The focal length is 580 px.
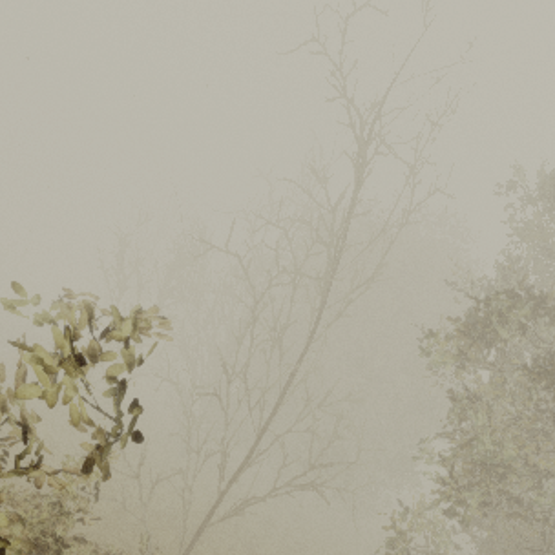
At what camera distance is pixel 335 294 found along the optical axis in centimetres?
2941

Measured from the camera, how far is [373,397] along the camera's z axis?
2685 centimetres

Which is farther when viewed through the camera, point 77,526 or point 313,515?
point 313,515

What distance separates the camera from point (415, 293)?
103ft

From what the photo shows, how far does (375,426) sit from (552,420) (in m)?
20.5

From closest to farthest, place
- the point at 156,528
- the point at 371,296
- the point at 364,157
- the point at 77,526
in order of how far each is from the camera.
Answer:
the point at 364,157 < the point at 77,526 < the point at 156,528 < the point at 371,296

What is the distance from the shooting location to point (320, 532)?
24.6 metres

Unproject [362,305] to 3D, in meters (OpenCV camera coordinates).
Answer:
(4.27, 1.56, 28.84)

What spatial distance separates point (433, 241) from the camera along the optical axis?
103ft

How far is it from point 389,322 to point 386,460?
272 inches

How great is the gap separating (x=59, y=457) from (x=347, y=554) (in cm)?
1280

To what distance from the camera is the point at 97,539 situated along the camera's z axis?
44.4 ft

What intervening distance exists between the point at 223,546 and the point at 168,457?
31.3 ft

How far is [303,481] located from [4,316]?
2431 centimetres

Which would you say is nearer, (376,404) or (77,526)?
(77,526)

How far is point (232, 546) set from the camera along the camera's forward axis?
17988 mm

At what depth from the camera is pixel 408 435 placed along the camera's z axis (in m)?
27.8

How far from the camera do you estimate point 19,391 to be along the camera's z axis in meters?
2.38

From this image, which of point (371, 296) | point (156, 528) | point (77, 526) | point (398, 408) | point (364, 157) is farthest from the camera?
point (371, 296)

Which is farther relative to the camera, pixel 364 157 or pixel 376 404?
pixel 376 404

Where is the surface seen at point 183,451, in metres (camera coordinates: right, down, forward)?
(-4.21, 8.01, 26.04)

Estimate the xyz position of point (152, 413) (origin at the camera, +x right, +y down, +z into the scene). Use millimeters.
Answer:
(-6867, 7769, 32601)

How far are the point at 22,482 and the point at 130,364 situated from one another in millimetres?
13690
